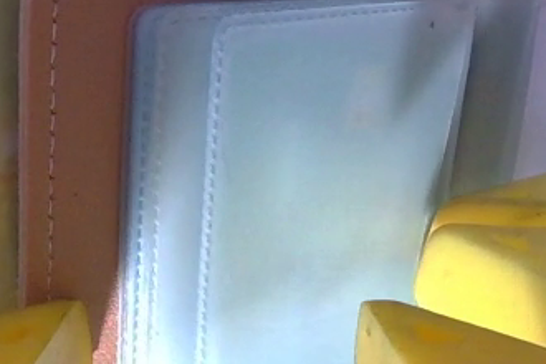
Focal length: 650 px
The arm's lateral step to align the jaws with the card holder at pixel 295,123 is 1.1 cm to the right.
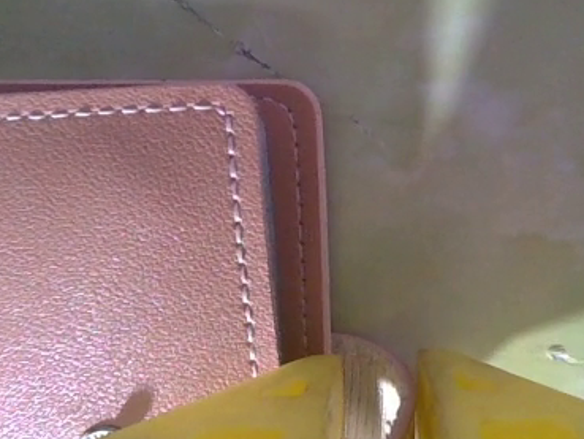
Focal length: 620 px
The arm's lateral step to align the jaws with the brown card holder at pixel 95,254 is 3.7 cm to the left.
